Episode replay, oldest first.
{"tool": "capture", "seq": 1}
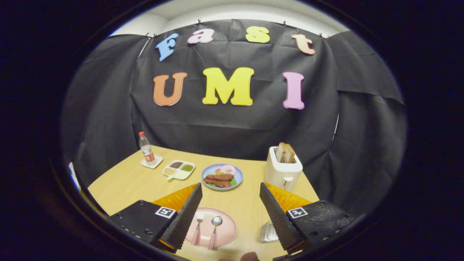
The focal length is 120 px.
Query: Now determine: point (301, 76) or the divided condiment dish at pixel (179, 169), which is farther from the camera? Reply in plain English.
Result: Comparing point (301, 76) with the divided condiment dish at pixel (179, 169), the object at greater depth is point (301, 76).
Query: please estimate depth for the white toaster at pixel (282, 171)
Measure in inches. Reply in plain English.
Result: The white toaster at pixel (282, 171) lies at roughly 14.5 in from the camera.
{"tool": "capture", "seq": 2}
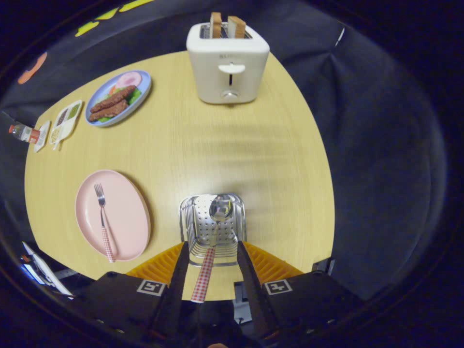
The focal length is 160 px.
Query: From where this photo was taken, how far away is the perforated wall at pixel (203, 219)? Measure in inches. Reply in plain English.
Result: The estimated depth of the perforated wall at pixel (203, 219) from the camera is 9.5 in.
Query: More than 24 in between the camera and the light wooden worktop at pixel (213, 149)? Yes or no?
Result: no
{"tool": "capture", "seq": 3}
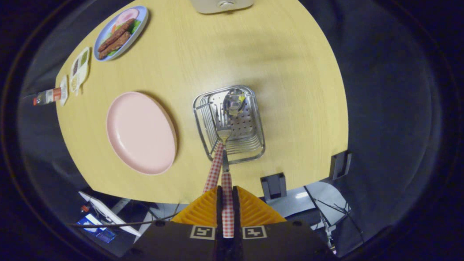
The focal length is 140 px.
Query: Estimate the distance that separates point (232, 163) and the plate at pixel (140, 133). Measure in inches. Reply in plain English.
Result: Taking depth into account, point (232, 163) and the plate at pixel (140, 133) are 8.7 in apart.
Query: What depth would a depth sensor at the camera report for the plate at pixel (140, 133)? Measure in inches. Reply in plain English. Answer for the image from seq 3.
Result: In camera coordinates, the plate at pixel (140, 133) has a depth of 11.0 in.
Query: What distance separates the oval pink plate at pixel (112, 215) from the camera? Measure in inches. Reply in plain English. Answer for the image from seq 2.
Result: The distance from the camera to the oval pink plate at pixel (112, 215) is 9.1 in.
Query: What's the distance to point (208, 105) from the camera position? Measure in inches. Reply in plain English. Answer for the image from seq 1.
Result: The camera sees point (208, 105) at a depth of 30.7 in.
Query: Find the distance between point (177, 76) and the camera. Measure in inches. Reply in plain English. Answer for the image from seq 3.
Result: Point (177, 76) lies at roughly 9.7 in from the camera.
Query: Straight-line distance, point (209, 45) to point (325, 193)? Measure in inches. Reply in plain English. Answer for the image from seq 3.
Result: As the crow flies, point (209, 45) to point (325, 193) is 65.8 in.
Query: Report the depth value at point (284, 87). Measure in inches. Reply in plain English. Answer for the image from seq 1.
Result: The range from the camera to point (284, 87) is 27.7 in.
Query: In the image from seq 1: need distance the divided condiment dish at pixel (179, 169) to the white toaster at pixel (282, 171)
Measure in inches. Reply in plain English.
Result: Between the divided condiment dish at pixel (179, 169) and the white toaster at pixel (282, 171), the distance is 18.9 in.
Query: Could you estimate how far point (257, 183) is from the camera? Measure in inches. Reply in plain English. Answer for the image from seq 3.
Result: The estimated depth of point (257, 183) from the camera is 11.4 in.
